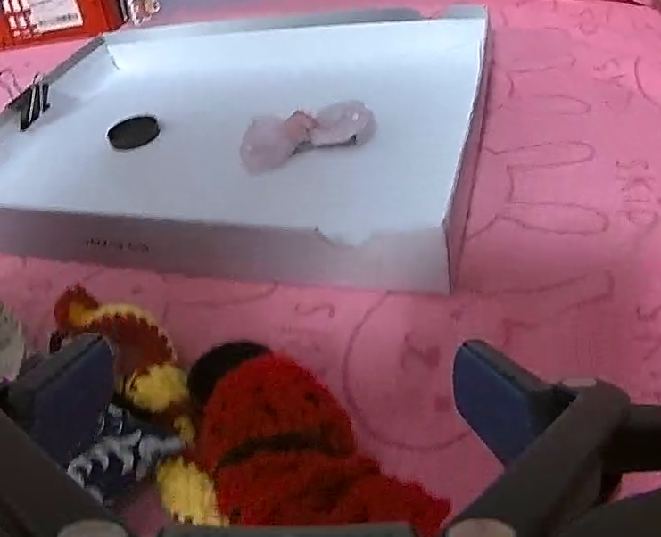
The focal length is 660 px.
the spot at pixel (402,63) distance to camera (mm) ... 402
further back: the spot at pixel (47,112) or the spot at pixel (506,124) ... spot at pixel (47,112)
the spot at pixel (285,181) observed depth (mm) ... 330
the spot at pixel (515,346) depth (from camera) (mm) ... 232
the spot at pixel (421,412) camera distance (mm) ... 218
